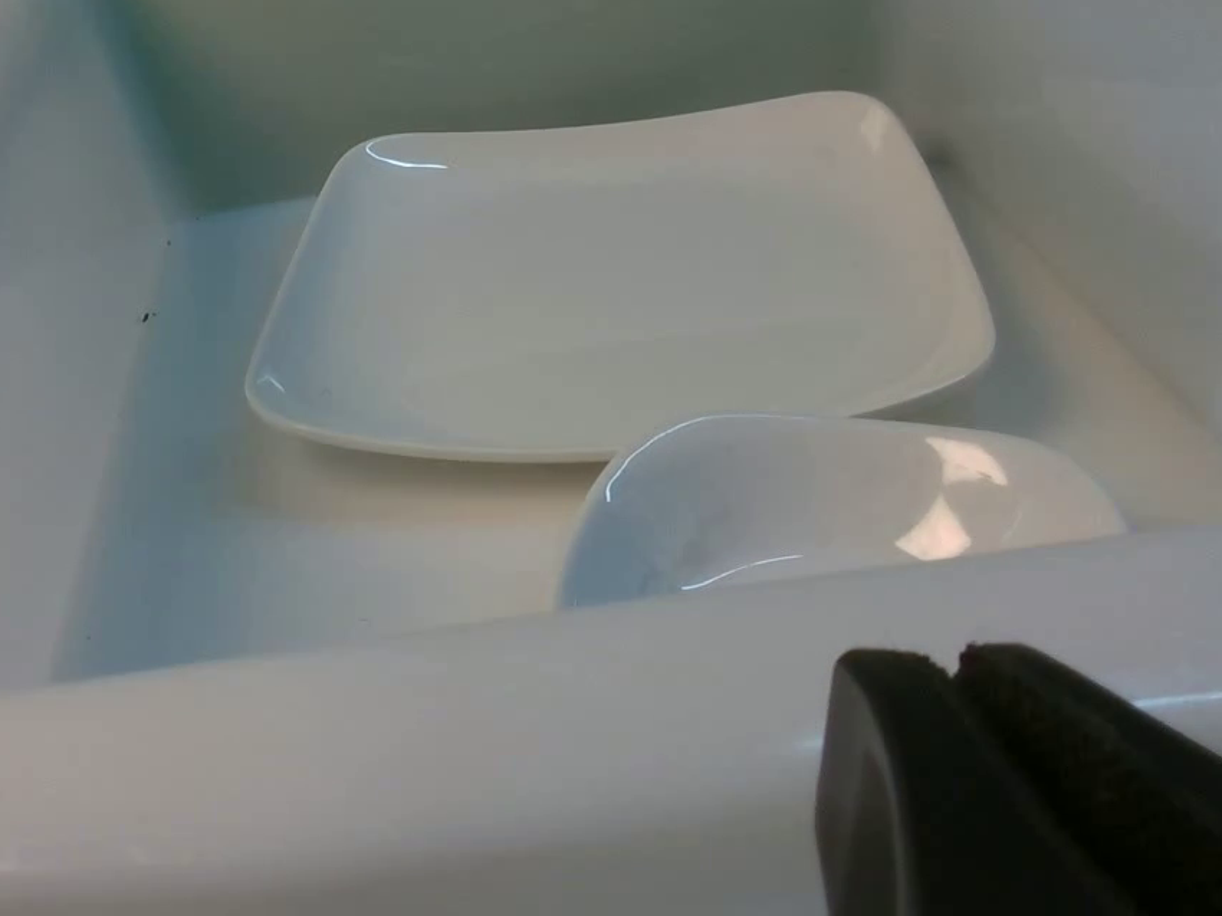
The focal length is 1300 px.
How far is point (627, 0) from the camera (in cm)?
55.6
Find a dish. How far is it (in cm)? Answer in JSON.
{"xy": [828, 493], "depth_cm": 35.5}
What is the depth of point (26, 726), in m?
0.15
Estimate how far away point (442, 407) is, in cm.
43.7
